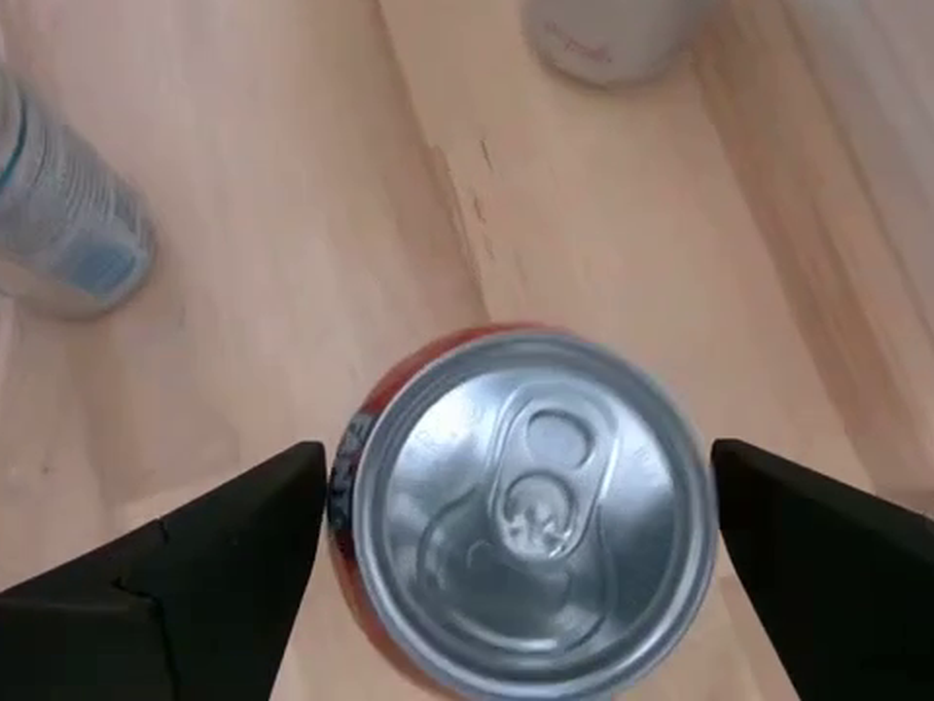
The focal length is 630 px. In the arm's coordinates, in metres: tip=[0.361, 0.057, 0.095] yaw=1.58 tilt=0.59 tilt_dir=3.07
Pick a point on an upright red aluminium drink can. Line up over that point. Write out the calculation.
Upright red aluminium drink can: at (526, 511)
Going straight down, the gripper lands at: (527, 460)
Error right in the image ≈ -0.003 m
Error up in the image ≈ -0.008 m
Image right, in the arm's axes = (cos(yaw), sin(yaw)) = (cos(1.58), sin(1.58)) = (-0.009, 1.000)
Image up, in the arm's axes = (-sin(yaw), cos(yaw)) = (-1.000, -0.009)
Move = error right · image right + error up · image up = -0.003 · (-0.009, 1.000) + (-0.008) · (-1.000, -0.009) = (0.008, -0.003) m
Target = tip + move = (0.361, 0.057) + (0.008, -0.003) = (0.369, 0.054) m
Length of the move = √(0.008² + (-0.003)²) = 0.009 m
Lined up before moving (within 0.02 m)? 0.009 < 0.02, so yes
